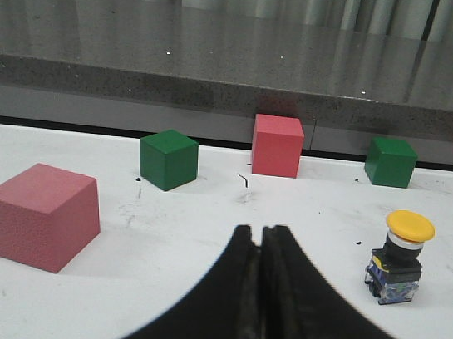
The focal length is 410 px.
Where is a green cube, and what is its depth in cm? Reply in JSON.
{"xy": [169, 154], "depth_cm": 44.3}
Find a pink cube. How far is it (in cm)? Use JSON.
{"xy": [48, 203], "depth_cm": 31.7}
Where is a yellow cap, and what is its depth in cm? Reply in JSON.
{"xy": [409, 225], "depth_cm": 32.9}
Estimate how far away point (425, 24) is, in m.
1.14
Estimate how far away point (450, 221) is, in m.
0.49
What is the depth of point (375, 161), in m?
0.54
